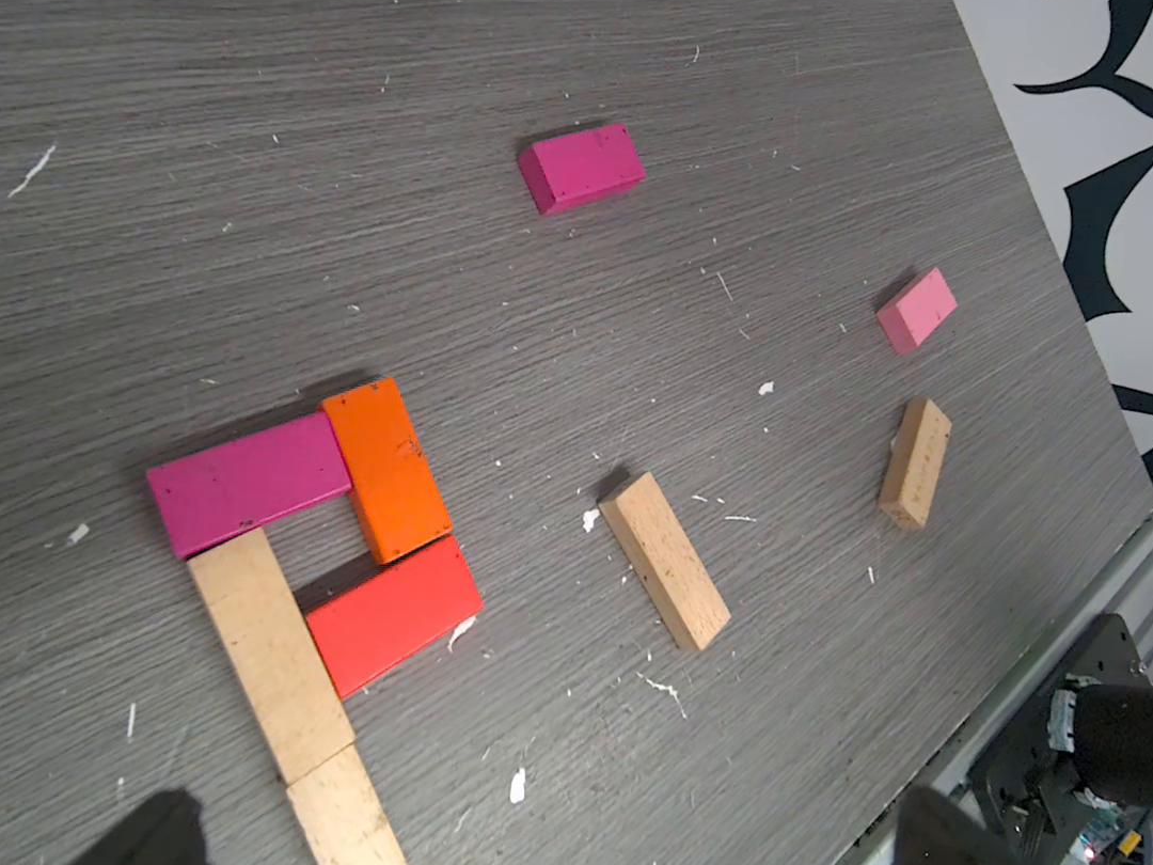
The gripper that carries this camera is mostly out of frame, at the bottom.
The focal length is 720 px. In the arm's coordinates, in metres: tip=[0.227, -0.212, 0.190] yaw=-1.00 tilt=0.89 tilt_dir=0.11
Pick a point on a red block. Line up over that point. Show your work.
Red block: at (389, 617)
Going straight down, the gripper lands at: (295, 737)
Gap right in the image ≈ 0.029 m
Gap up in the image ≈ 0.036 m
Image right, in the arm's axes = (cos(yaw), sin(yaw)) = (cos(-1.00), sin(-1.00)) = (0.540, -0.841)
Image up, in the arm's axes = (-sin(yaw), cos(yaw)) = (0.841, 0.540)
Move = gap right × image right + gap up × image up = 0.029 × (0.540, -0.841) + 0.036 × (0.841, 0.540) = (0.046, -0.005) m
New position = tip + move = (0.227, -0.212) + (0.046, -0.005) = (0.273, -0.217) m
Distance to move = √(0.046² + (-0.005)²) = 0.046 m
Lined up already (within 0.02 m)? 0.046 ≥ 0.02, so no
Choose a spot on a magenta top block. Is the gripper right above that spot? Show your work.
Magenta top block: at (252, 485)
Going straight down, the gripper lands at: (295, 737)
Gap right in the image ≈ -0.022 m
Gap up in the image ≈ 0.076 m
Image right, in the arm's axes = (cos(yaw), sin(yaw)) = (cos(-1.00), sin(-1.00)) = (0.540, -0.841)
Image up, in the arm's axes = (-sin(yaw), cos(yaw)) = (0.841, 0.540)
Move = gap right × image right + gap up × image up = -0.022 × (0.540, -0.841) + 0.076 × (0.841, 0.540) = (0.052, 0.060) m
New position = tip + move = (0.227, -0.212) + (0.052, 0.060) = (0.279, -0.152) m
Distance to move = √(0.052² + 0.060²) = 0.079 m
Lined up (within 0.02 m)? 0.079 ≥ 0.02, so no
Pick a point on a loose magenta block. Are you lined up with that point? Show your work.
Loose magenta block: at (582, 170)
Going straight down, the gripper lands at: (295, 737)
Gap right in the image ≈ 0.111 m
Gap up in the image ≈ 0.232 m
Image right, in the arm's axes = (cos(yaw), sin(yaw)) = (cos(-1.00), sin(-1.00)) = (0.540, -0.841)
Image up, in the arm's axes = (-sin(yaw), cos(yaw)) = (0.841, 0.540)
Move = gap right × image right + gap up × image up = 0.111 × (0.540, -0.841) + 0.232 × (0.841, 0.540) = (0.255, 0.032) m
New position = tip + move = (0.227, -0.212) + (0.255, 0.032) = (0.482, -0.180) m
Distance to move = √(0.255² + 0.032²) = 0.257 m
Lined up (within 0.02 m)? 0.257 ≥ 0.02, so no
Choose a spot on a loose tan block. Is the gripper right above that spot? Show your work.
Loose tan block: at (666, 561)
Going straight down, the gripper lands at: (295, 737)
Gap right in the image ≈ 0.154 m
Gap up in the image ≈ 0.063 m
Image right, in the arm's axes = (cos(yaw), sin(yaw)) = (cos(-1.00), sin(-1.00)) = (0.540, -0.841)
Image up, in the arm's axes = (-sin(yaw), cos(yaw)) = (0.841, 0.540)
Move = gap right × image right + gap up × image up = 0.154 × (0.540, -0.841) + 0.063 × (0.841, 0.540) = (0.136, -0.095) m
New position = tip + move = (0.227, -0.212) + (0.136, -0.095) = (0.363, -0.307) m
Distance to move = √(0.136² + (-0.095)²) = 0.166 m
Lined up (within 0.02 m)? 0.166 ≥ 0.02, so no
